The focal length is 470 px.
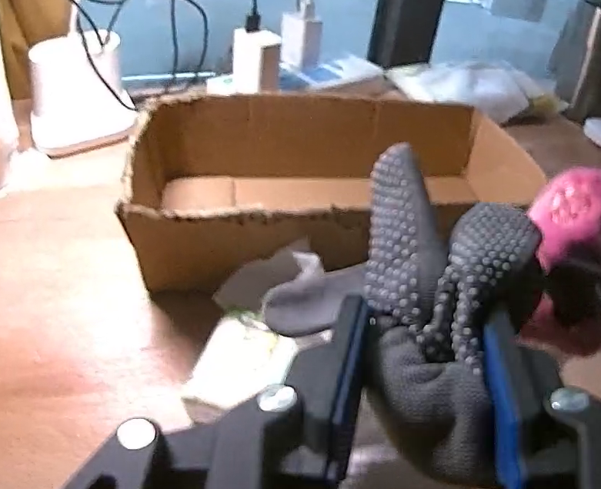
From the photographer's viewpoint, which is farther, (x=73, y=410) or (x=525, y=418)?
(x=73, y=410)

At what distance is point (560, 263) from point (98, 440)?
0.738 feet

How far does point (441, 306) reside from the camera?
0.110 m

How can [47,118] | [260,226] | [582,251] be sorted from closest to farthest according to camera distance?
[582,251]
[260,226]
[47,118]

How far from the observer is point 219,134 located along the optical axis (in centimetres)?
34.3

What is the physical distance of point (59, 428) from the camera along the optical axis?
0.209 m

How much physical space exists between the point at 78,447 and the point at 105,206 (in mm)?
184

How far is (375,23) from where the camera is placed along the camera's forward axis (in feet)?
2.033

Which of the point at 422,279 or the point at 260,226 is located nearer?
the point at 422,279

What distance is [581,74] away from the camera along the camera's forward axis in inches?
18.43

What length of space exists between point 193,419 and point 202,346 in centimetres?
4.8

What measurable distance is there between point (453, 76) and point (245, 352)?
39.9 cm

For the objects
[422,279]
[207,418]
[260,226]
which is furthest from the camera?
[260,226]

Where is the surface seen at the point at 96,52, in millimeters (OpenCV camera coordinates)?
(-194, -162, 374)

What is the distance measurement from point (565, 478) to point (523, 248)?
7.3 centimetres

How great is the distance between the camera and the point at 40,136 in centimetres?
37.1

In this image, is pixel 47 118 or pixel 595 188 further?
pixel 47 118

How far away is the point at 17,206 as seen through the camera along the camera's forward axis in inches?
12.69

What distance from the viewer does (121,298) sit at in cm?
27.7

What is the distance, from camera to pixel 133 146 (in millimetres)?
273

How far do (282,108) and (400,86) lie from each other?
222 mm

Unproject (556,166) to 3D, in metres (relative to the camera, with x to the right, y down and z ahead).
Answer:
(0.256, -0.077, 0.420)

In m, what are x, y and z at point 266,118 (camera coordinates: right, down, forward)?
(-0.027, -0.092, 0.341)
